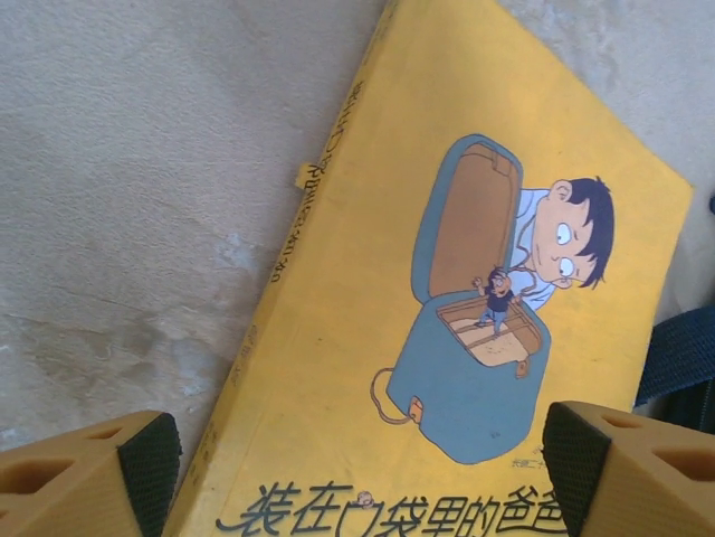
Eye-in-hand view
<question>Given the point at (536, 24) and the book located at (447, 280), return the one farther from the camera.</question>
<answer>The point at (536, 24).</answer>
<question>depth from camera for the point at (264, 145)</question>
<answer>11.4 centimeters.</answer>
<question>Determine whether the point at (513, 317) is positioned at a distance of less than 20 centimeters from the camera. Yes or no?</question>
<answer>Yes.</answer>
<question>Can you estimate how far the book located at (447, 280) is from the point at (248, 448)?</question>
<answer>7.1 centimeters.</answer>
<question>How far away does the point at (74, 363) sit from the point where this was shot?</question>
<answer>10.1 centimeters.</answer>
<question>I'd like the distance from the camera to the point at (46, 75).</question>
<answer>9.2 centimeters.</answer>
